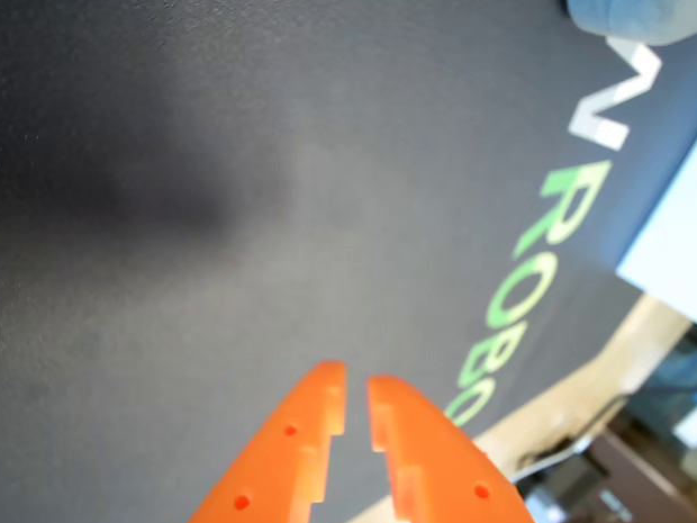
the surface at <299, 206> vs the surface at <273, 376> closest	The surface at <299, 206>.
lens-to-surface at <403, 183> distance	6 inches.
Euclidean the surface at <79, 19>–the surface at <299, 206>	4 inches.
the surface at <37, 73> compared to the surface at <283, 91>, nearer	The surface at <37, 73>.
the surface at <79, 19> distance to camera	3 inches.
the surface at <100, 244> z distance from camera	4 inches.
